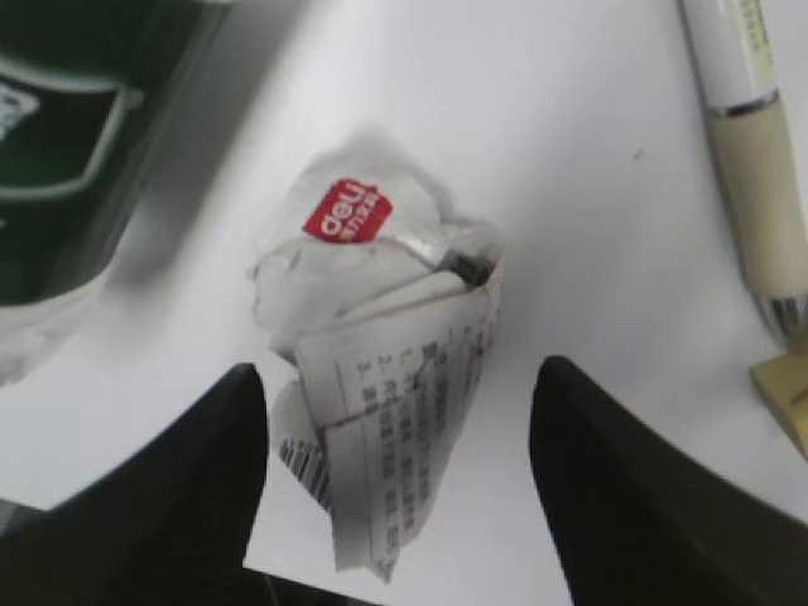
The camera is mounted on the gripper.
Prompt: What vertical correction in the tool frame aligns the tool tip with the waste paper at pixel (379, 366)? Tell me briefly.
Response: Target offset 1.4 centimetres up.

Prompt: lateral delta fingertips to the waste paper
Tell me briefly.
Response: For the waste paper: 0.4 centimetres to the left.

